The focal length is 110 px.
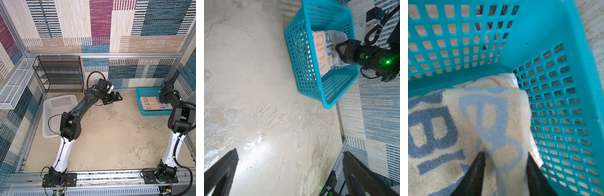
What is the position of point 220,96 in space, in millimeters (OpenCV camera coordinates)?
(-156, -3, 193)

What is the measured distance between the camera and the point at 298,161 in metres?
0.363

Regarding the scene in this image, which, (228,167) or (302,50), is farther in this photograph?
(302,50)

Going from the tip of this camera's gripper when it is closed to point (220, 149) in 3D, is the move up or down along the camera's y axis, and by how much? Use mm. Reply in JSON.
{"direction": "down", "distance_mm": 43}

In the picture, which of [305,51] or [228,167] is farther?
[305,51]

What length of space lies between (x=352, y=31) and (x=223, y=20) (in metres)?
0.479

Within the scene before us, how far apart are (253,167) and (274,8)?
385 mm

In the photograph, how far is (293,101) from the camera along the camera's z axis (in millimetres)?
346

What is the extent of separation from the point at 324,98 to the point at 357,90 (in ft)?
1.172

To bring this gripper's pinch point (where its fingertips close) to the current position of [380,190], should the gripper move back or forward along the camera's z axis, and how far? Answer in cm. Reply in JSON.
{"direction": "back", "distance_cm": 3.2}

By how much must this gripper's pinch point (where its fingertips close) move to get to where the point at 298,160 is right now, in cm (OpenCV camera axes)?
(-0.4, 14.1, 26.6)

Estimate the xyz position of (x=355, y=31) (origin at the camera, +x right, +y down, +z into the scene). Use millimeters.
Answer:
(225, -270, 490)

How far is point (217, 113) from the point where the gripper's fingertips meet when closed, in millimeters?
176

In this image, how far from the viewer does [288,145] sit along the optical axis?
32.9 cm

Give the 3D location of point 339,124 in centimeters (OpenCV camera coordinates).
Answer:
(22.0, 14.8, 68.7)

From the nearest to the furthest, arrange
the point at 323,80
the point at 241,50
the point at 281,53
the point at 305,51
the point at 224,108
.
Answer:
the point at 224,108 → the point at 241,50 → the point at 305,51 → the point at 281,53 → the point at 323,80

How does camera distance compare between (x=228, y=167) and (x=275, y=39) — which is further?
(x=275, y=39)

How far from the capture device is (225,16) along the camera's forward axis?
0.653ft

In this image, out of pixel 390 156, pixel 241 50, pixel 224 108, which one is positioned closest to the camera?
pixel 224 108

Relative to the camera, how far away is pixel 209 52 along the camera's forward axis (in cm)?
17.9

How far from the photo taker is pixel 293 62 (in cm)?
33.0

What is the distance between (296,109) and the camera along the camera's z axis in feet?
1.167

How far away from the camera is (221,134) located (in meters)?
0.195

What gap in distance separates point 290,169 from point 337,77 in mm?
377

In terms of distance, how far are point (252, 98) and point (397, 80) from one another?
0.532m

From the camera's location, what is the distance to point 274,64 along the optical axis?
0.291 m

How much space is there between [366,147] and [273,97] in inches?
23.83
